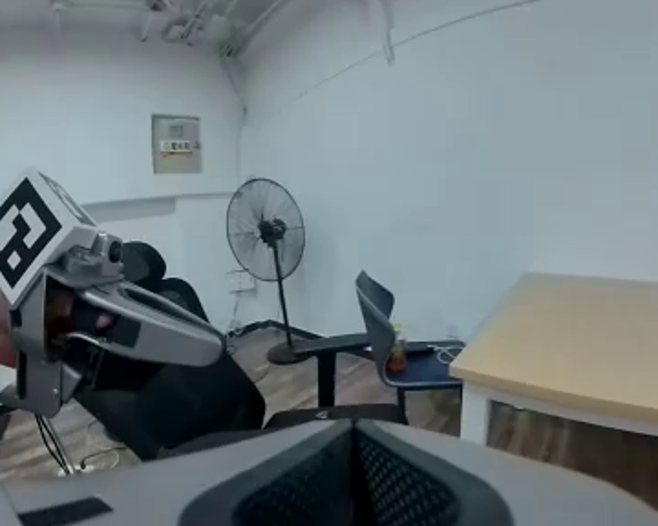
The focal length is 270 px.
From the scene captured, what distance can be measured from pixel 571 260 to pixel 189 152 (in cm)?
305.8

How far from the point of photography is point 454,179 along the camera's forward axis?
4.445ft

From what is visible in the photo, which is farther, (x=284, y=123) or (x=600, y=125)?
(x=284, y=123)

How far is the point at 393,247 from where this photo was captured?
5.600 ft

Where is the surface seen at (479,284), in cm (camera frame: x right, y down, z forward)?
(79.6, 10.4, 133.0)

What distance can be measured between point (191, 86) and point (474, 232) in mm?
2870

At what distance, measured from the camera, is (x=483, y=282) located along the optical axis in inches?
51.84

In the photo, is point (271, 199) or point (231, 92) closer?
point (271, 199)

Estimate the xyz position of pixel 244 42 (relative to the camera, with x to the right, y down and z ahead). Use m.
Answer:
(-0.925, -2.284, 2.464)

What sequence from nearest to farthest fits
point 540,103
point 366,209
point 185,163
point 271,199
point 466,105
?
point 540,103
point 466,105
point 366,209
point 271,199
point 185,163

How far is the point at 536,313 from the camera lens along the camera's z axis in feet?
2.190

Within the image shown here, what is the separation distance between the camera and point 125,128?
2078 mm

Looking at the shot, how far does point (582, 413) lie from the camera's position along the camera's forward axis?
0.325 m

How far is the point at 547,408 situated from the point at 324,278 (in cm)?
191.5

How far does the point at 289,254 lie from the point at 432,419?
1496 millimetres

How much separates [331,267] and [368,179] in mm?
733

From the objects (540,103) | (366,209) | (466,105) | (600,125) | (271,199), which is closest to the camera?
(600,125)

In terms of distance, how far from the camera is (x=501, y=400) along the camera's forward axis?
0.439m

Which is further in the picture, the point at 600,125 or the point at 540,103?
the point at 540,103

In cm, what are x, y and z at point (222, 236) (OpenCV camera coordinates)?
(-110.4, -28.0, 280.9)

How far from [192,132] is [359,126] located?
173.7 cm

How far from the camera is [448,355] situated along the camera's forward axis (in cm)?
110.8

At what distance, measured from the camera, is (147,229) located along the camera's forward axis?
233.9 centimetres
